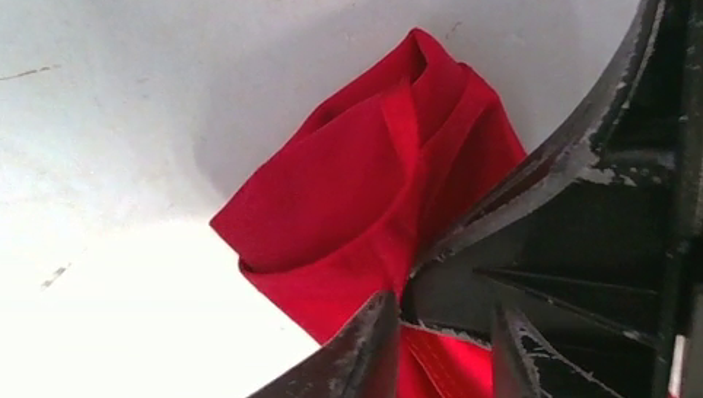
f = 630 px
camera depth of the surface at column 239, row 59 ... 16.8 centimeters
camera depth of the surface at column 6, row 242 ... 17.4 centimeters
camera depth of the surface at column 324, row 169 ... 15.8 centimeters
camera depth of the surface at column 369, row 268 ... 15.8 centimeters
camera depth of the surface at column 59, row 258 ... 17.7 centimeters
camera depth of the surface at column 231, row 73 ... 16.9 centimeters
